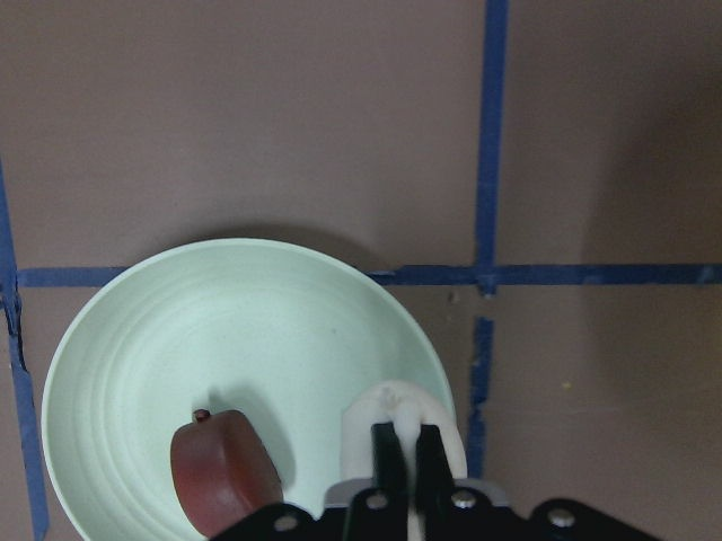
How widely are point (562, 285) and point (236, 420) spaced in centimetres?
18.7

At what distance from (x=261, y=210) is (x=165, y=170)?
0.180 feet

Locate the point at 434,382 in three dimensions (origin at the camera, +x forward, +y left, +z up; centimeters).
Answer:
(24.2, -3.3, -5.1)

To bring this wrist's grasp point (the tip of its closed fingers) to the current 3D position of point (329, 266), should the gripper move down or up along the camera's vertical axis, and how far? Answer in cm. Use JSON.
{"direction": "up", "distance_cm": 6.0}

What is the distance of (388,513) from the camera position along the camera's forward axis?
10.9cm

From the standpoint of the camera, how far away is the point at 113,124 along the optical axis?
0.900 feet

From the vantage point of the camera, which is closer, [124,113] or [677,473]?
[124,113]

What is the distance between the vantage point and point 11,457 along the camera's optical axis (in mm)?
308

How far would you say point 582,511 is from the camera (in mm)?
107

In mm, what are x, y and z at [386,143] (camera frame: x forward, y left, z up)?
(275, -12, 68)

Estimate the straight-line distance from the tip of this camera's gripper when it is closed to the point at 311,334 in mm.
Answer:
124

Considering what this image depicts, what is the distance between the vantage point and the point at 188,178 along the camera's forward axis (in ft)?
0.924

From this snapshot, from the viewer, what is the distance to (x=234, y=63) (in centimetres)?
27.0

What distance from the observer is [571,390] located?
29.2cm

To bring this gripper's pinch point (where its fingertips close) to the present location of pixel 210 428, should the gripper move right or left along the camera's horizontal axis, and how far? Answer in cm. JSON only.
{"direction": "left", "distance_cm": 8.9}

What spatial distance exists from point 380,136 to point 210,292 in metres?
0.119

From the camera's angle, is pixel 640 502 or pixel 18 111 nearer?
pixel 18 111

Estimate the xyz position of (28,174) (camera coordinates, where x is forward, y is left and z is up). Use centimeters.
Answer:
(27.8, 17.9, 5.3)

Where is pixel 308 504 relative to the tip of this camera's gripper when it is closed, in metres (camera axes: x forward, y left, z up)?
(0.128, 0.043, -0.070)

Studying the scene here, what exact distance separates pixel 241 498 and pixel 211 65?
216 mm

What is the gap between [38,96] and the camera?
0.888 feet

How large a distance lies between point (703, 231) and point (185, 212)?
27.4cm

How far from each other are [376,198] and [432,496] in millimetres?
185

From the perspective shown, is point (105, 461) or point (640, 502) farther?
point (640, 502)

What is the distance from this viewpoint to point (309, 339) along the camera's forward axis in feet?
0.907
